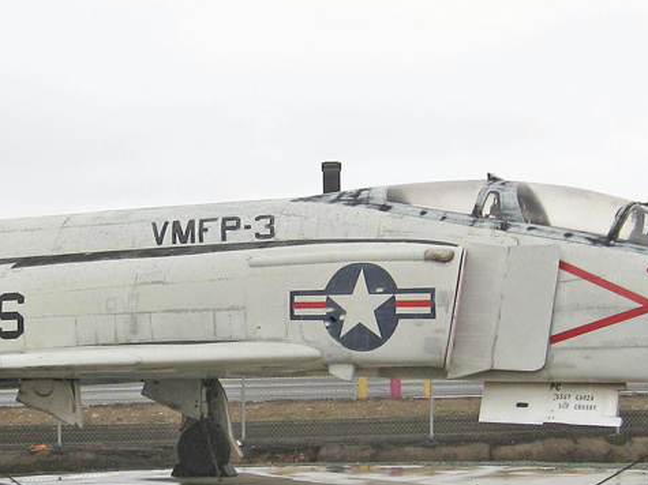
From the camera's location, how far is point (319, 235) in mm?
13540

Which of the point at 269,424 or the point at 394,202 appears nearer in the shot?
the point at 394,202

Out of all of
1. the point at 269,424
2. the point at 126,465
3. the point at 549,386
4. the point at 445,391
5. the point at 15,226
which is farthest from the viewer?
the point at 445,391

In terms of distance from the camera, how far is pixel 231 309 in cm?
1330

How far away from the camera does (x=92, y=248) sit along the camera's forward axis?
14.4m

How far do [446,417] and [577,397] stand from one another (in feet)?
45.9

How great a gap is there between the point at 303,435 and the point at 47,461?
638 centimetres

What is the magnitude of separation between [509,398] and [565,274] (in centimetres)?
133

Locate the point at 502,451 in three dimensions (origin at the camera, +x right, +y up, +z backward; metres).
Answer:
(2.69, -3.17, -19.79)

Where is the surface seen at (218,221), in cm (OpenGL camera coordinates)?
(-114, 23, -1407)

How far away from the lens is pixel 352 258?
1299 cm

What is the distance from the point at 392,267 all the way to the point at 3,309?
4400 mm

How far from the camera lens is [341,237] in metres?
13.4

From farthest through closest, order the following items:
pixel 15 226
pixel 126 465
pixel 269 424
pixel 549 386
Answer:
pixel 269 424 → pixel 126 465 → pixel 15 226 → pixel 549 386

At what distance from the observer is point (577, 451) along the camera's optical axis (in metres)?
19.8

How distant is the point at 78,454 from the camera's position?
63.3 feet

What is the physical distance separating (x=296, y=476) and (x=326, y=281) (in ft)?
15.8

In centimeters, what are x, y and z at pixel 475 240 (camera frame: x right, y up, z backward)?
(149, 2, -1291)

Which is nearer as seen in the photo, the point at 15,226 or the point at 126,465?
the point at 15,226

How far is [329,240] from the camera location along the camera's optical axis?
1346 centimetres

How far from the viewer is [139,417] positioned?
1133 inches

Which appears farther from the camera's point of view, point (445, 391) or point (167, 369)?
point (445, 391)

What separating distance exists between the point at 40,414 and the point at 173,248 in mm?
17764
